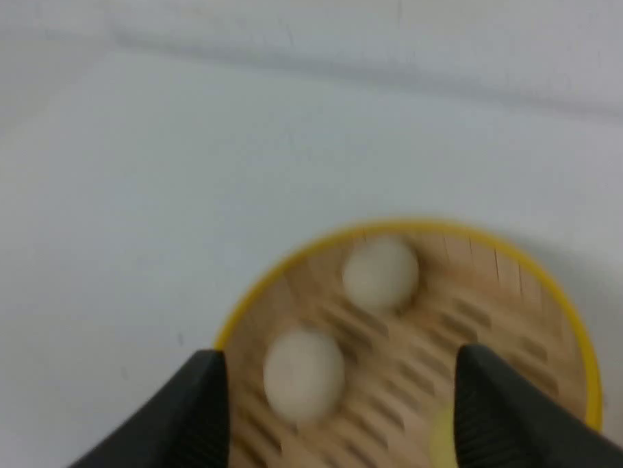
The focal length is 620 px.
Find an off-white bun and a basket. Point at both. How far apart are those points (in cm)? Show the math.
Off-white bun: at (302, 359), depth: about 37.2 cm
Basket: at (491, 301), depth: about 41.0 cm
Gap across the image: about 12.7 cm
Depth gap = 41.0 - 37.2 = 3.8 cm
Straight-line distance = sqrt(gap across the image^2 + depth gap^2) = sqrt(12.7^2 + 3.8^2) = 13.3 cm
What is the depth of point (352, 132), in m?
0.621
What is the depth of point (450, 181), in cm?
53.6
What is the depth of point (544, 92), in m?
0.566
